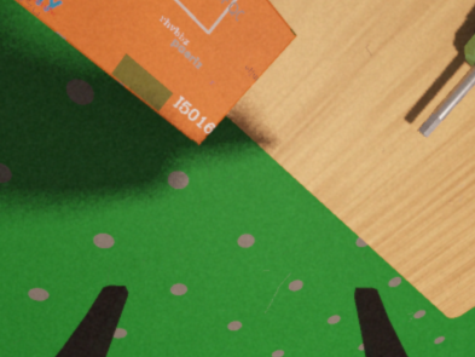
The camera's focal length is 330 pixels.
How far does the box seen at (142, 10) sit from the gripper fingertips? In centimeters, please. Just the number.

9.1

